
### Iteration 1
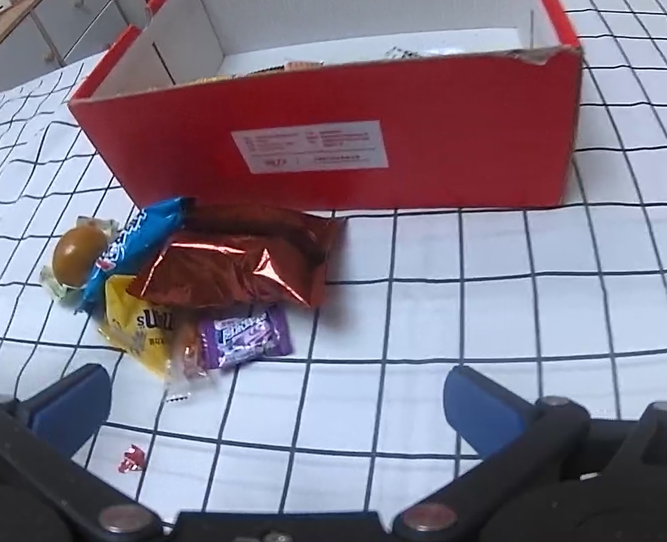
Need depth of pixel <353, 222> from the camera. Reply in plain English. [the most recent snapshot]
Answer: Its depth is about 0.304m.

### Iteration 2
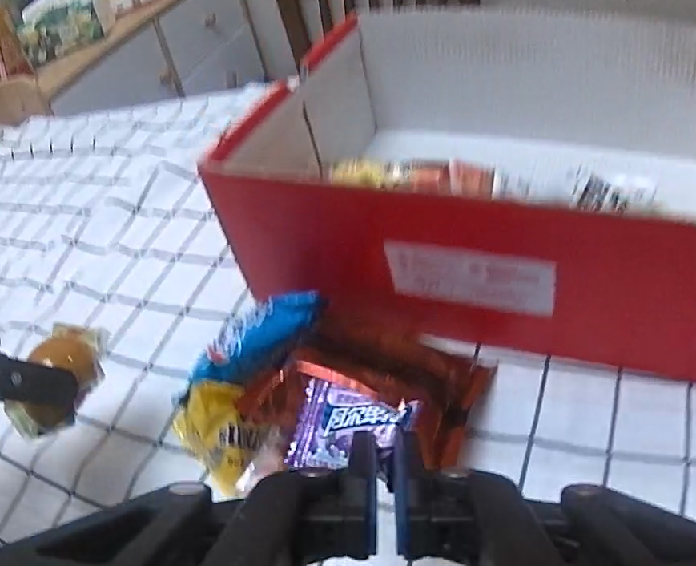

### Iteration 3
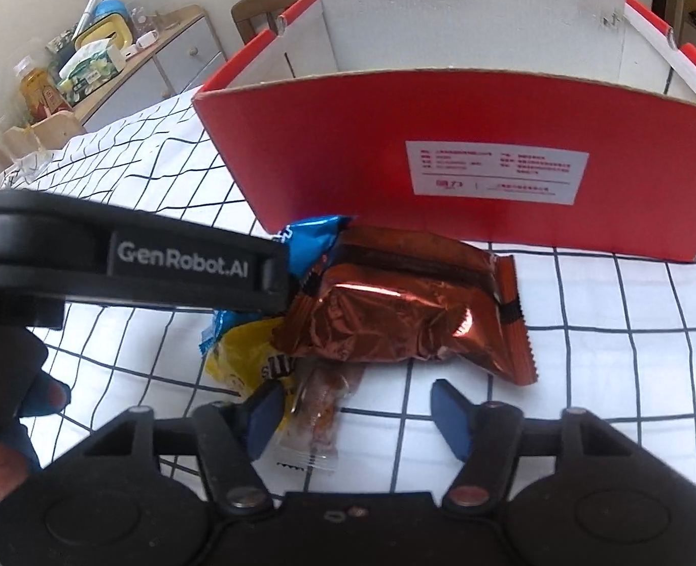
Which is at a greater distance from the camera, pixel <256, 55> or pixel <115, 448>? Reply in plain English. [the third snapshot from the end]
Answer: Pixel <256, 55> is further away.
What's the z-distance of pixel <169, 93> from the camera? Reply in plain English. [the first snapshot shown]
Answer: It's about 0.241m away.
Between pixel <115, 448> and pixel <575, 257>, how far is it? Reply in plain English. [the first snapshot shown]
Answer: Close to 0.267m.
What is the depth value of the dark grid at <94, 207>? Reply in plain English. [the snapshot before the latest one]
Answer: It's roughly 0.510m from the lens.
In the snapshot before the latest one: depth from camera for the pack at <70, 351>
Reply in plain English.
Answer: Maybe 0.252m.
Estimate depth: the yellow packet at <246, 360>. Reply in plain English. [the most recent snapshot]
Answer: Close to 0.153m.
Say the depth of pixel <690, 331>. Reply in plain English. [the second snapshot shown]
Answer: About 0.237m.
